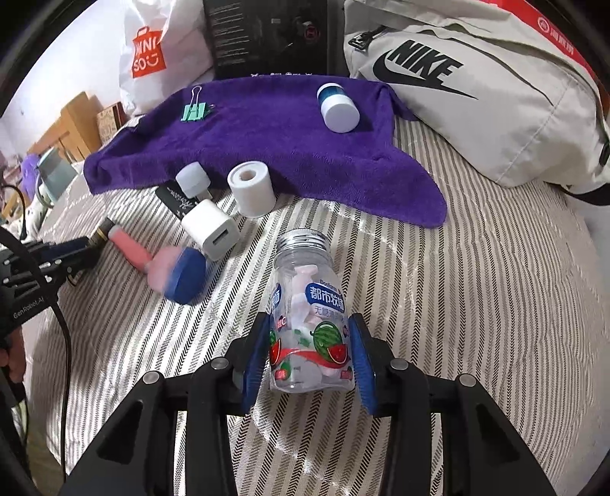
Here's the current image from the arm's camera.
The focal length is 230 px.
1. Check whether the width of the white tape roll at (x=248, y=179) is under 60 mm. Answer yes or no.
Yes.
